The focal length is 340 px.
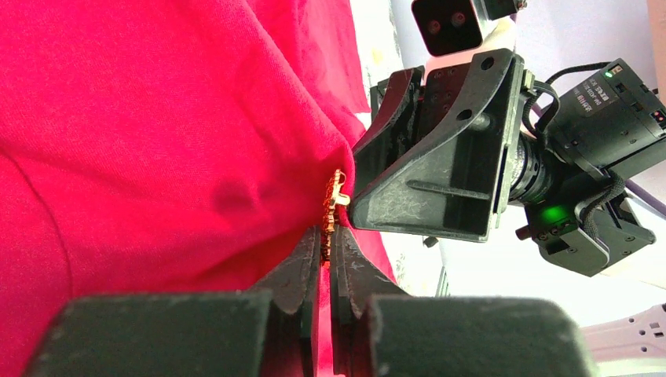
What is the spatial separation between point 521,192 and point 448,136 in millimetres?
104

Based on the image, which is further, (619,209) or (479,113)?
(619,209)

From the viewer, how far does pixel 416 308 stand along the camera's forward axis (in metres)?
0.032

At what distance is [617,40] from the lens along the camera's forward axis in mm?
632

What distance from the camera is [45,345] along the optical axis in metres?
0.030

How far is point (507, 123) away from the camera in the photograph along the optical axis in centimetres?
17.3

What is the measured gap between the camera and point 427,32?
225 millimetres

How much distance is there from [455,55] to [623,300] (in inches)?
31.77

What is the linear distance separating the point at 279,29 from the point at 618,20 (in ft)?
2.307

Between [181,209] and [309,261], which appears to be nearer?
[309,261]

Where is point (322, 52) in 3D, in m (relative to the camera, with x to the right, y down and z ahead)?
(-0.012, -0.140, 0.337)

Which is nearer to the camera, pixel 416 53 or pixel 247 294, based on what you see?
pixel 247 294

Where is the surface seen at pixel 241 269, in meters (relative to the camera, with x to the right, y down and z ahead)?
(-0.046, 0.037, 0.165)

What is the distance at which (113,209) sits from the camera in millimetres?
127

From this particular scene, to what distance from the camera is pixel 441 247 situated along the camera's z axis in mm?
850

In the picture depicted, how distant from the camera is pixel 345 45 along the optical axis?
40.8 cm

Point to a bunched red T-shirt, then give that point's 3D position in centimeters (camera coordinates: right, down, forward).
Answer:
(157, 118), at (-7.5, -3.1, 14.1)

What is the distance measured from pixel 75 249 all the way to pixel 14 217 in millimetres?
19
